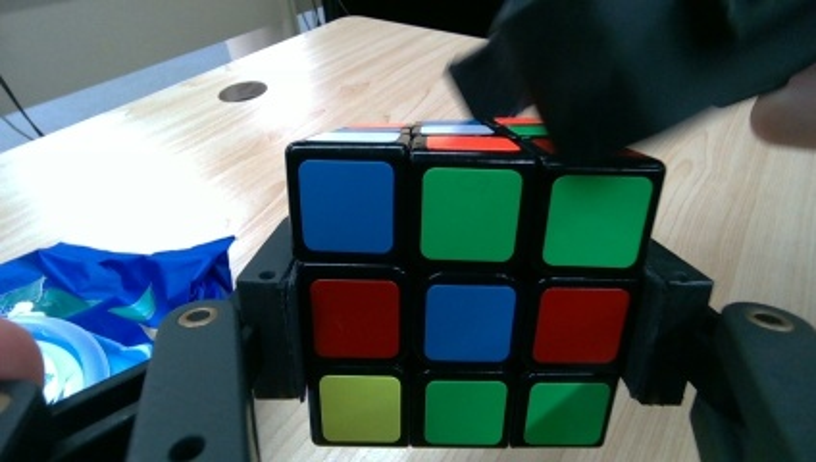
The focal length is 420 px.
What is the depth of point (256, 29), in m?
1.669
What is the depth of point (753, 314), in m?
0.067
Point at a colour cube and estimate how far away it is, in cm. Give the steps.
Pixel: (472, 239)
Endpoints: (297, 282), (641, 282)
Size in the image = 641 - 297 = 344 px
Actual size: about 6.2 cm
Distance = focal length * actual size / size in the image = 420 * 6.2 / 344 = 7.6 cm
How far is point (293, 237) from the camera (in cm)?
7.5
